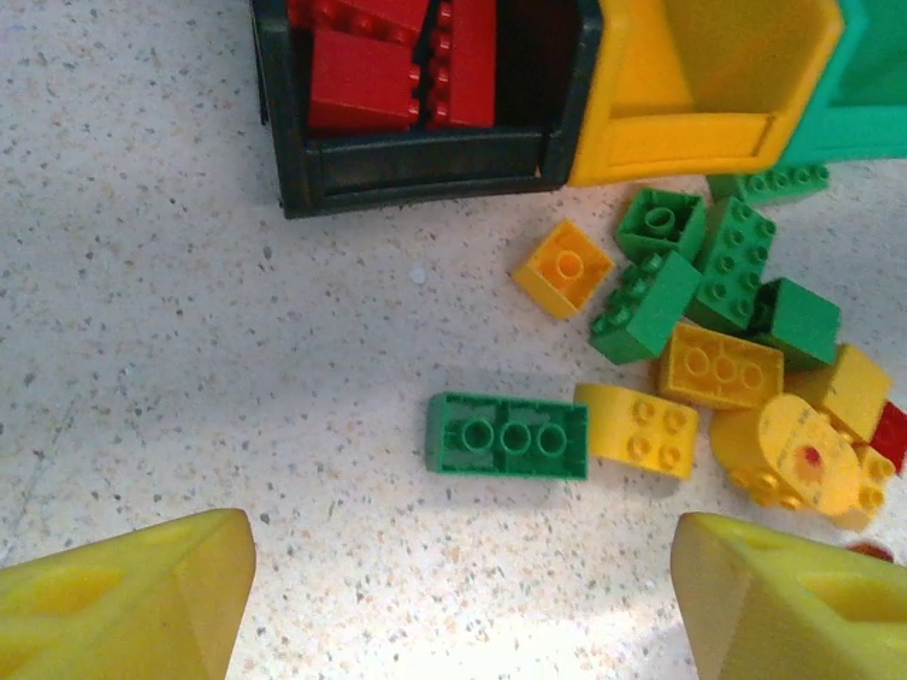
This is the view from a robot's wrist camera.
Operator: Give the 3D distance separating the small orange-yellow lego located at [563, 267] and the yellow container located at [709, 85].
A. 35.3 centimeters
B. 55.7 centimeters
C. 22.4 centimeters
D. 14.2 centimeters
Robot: D
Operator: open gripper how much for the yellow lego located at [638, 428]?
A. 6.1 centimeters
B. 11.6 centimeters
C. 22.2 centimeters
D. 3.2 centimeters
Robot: D
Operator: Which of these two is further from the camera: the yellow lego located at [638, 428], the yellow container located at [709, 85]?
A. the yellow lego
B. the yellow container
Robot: B
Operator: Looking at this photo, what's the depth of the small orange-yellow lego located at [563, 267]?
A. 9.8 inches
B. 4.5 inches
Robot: A
